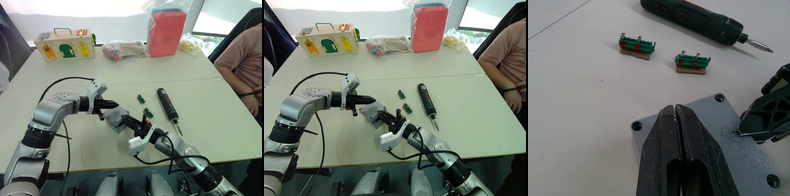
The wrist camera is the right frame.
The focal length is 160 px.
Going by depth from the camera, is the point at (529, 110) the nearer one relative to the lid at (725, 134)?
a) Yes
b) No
b) No

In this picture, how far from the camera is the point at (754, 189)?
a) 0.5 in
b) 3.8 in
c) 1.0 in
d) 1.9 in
b) 3.8 in

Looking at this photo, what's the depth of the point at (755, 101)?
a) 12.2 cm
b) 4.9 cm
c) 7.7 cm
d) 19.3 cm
a) 12.2 cm

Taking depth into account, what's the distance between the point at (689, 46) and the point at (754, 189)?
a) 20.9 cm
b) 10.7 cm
a) 20.9 cm

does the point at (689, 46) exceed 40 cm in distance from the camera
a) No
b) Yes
a) No

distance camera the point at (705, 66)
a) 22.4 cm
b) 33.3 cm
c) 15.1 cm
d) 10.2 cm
a) 22.4 cm

